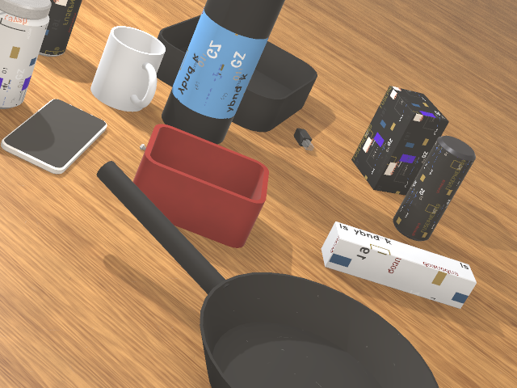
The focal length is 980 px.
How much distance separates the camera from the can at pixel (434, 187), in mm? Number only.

1223

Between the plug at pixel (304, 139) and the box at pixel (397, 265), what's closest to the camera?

box

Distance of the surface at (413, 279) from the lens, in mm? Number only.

1132

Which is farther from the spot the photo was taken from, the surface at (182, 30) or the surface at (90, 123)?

surface at (182, 30)

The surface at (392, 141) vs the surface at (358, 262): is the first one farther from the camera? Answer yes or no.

Yes.

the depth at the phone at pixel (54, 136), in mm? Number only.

1104

